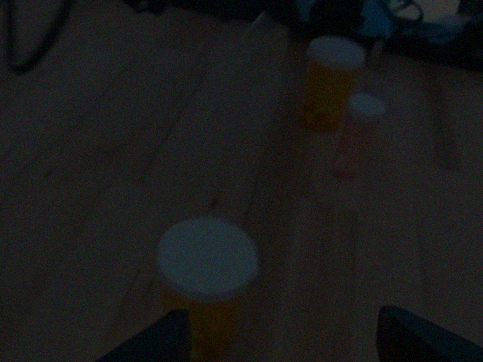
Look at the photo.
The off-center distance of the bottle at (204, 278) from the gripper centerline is 26mm to the left.
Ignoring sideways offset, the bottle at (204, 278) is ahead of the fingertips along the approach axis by 87mm.
